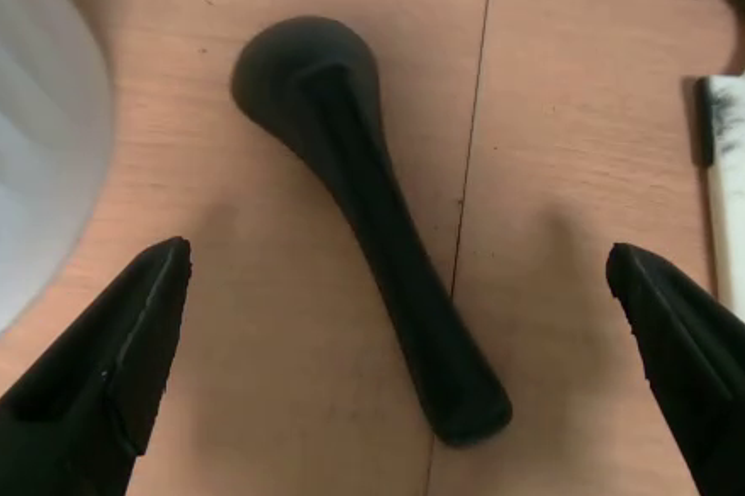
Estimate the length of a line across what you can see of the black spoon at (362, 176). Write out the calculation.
Real size ≈ 13.5 cm
Opposite edges: (273, 26), (509, 421)
Apparent size = √((509 - 273)² + (421 - 26)²) = 460 px
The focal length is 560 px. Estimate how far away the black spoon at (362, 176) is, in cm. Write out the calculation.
Depth = focal length · real size / apparent size = 560 · 13.5 / 460 = 16.4 cm
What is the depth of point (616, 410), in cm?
15.6
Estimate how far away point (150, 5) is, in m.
0.188
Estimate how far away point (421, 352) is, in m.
0.148
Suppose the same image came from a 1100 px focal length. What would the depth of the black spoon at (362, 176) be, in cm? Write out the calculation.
Depth = focal length · real size / apparent size = 1100 · 13.5 / 460 = 32.3 cm
